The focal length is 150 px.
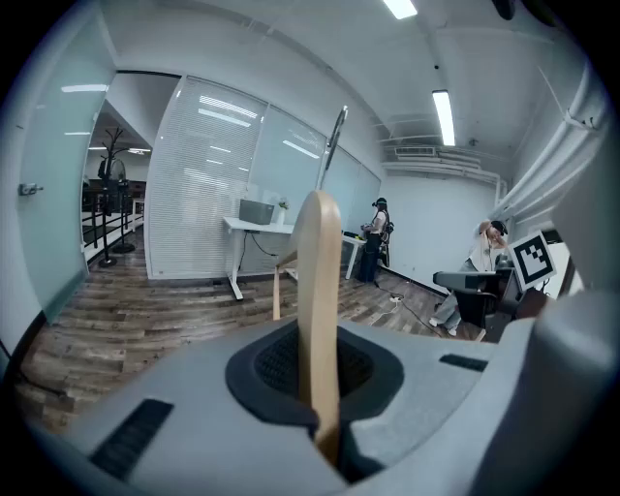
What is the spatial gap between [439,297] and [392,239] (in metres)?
1.833

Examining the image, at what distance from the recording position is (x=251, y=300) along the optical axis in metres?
1.486

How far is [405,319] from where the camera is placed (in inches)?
65.14

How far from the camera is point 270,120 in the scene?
5.037 feet

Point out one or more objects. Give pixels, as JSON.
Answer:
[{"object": "hanger", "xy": [318, 281]}]

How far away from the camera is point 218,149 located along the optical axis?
1.309 meters

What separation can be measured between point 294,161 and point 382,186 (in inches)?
117.25

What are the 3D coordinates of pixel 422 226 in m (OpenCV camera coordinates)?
(2.873, -0.490, 3.126)

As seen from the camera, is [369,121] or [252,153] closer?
[252,153]

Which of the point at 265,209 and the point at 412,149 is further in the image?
the point at 412,149

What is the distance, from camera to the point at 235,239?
57.42 inches

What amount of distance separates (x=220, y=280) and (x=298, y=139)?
2.228m

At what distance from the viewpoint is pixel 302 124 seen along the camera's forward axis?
1820 millimetres

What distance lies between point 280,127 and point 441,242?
4082mm

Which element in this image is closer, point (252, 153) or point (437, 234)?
point (252, 153)

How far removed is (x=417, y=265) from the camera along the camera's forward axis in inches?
125.25

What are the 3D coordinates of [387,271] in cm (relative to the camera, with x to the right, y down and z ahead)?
(212.9, 71.3, 367.2)

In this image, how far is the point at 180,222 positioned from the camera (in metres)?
1.277
